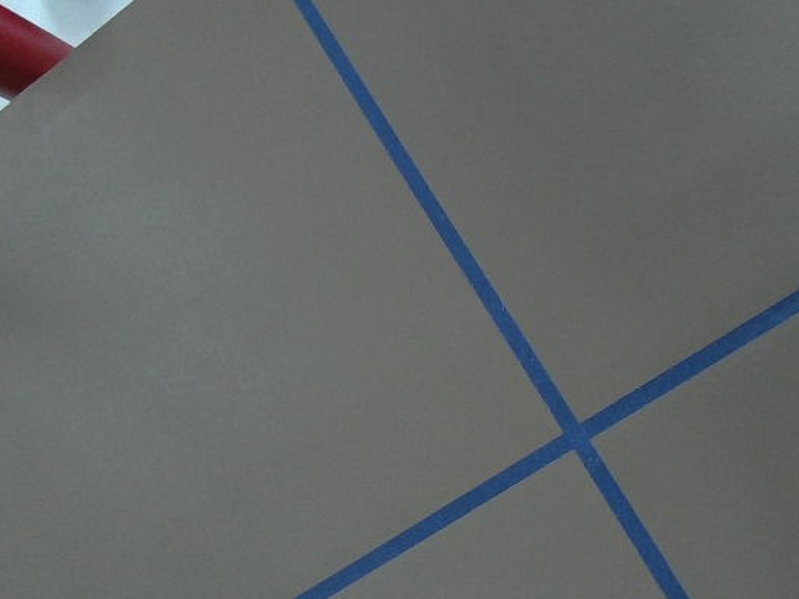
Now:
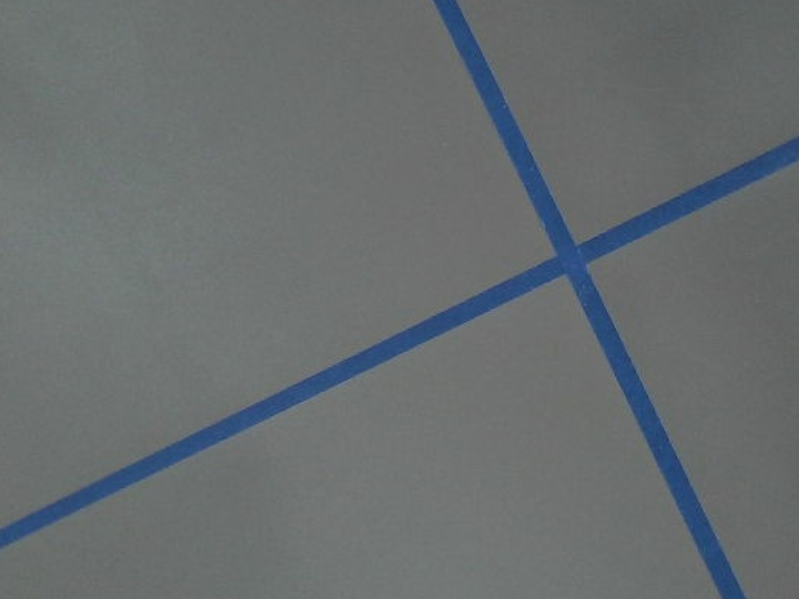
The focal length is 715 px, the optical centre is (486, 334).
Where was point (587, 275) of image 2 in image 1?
[593, 449]
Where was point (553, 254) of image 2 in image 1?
[560, 432]
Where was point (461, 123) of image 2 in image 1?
[469, 326]
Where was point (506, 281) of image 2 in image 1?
[522, 460]
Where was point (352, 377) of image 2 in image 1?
[394, 557]
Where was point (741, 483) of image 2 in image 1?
out of view
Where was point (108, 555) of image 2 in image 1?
out of view
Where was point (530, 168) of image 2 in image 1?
[532, 359]
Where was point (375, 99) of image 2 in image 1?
[394, 311]
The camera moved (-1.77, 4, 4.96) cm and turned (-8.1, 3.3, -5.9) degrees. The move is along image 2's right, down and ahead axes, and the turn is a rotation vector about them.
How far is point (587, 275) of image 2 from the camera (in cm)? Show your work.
Same point in image 1: (593, 449)
Lens distortion: small
Without the rotation = (593, 449) rotated by (8.1, -3.3, 5.9) degrees = (543, 355)
Disparity in y = 355 - 275 = 80 px
Pixels from centre = 355 - 334 = 21 px
Depth = (focal length * move down - pixels from centre * move ahead) / disparity = (715 * 4 - 21 * 4.96) / 80 = (2860 - 104.16) / 80 = 2755.84 / 80 = 34.4 cm
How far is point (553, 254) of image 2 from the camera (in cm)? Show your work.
Same point in image 1: (560, 432)
Lens distortion: small
Without the rotation = (560, 432) rotated by (8.1, -3.3, 5.9) degrees = (513, 335)
Disparity in y = 335 - 254 = 81 px
Pixels from centre = 335 - 334 = 1 px
Depth = (focal length * move down - pixels from centre * move ahead) / disparity = (715 * 4 - 1 * 4.96) / 81 = (2860 - 4.96) / 81 = 2855.04 / 81 = 35.2 cm
